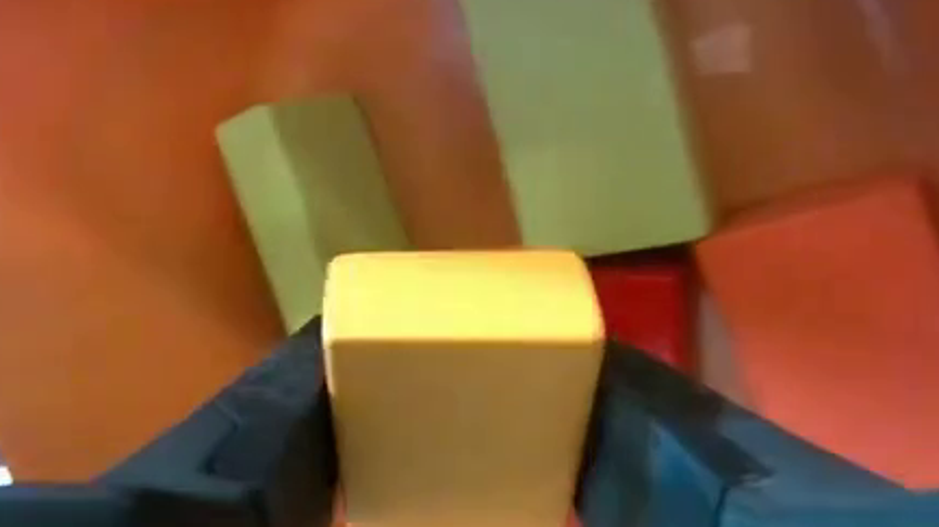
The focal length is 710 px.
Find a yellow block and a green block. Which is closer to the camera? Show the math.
Yellow block: at (462, 328), depth ≈ 7.6 cm
Green block: at (573, 66), depth ≈ 11.0 cm
Comparison: 7.6 < 11.0
Answer: yellow block
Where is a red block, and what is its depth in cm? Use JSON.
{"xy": [825, 272], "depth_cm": 10.5}
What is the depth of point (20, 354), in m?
0.124
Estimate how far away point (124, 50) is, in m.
0.130
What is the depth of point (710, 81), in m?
0.117
